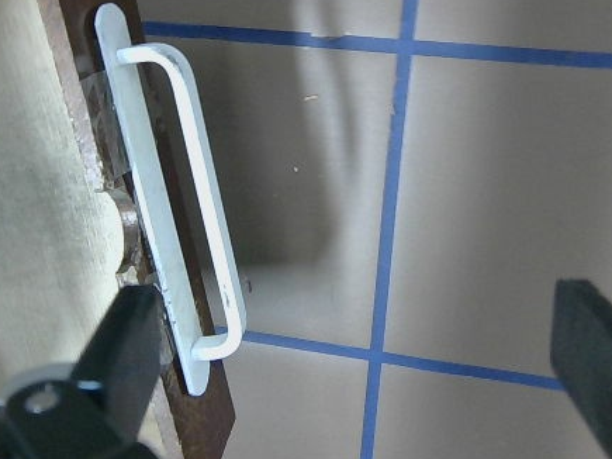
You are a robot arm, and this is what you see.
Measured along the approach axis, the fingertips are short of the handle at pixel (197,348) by 16 cm.
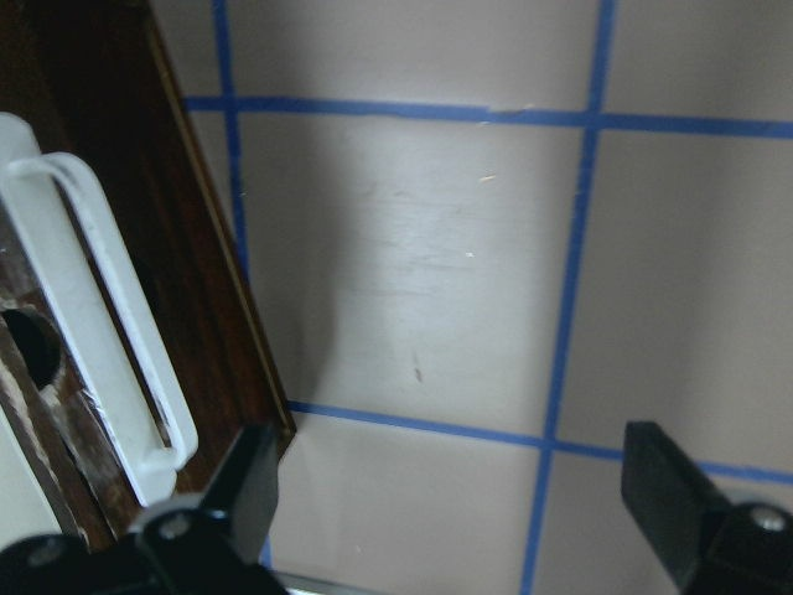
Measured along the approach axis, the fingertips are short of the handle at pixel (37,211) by 11 cm.
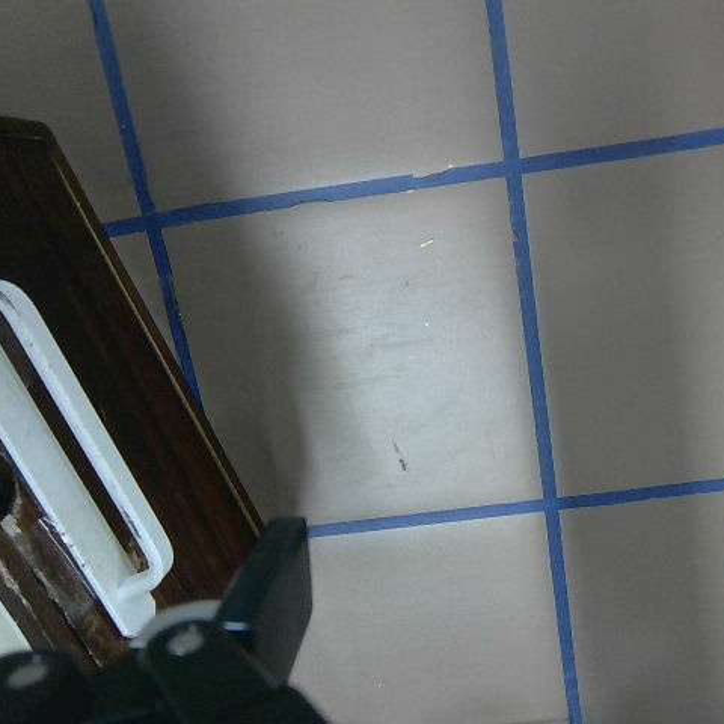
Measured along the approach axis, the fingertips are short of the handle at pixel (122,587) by 16 cm.
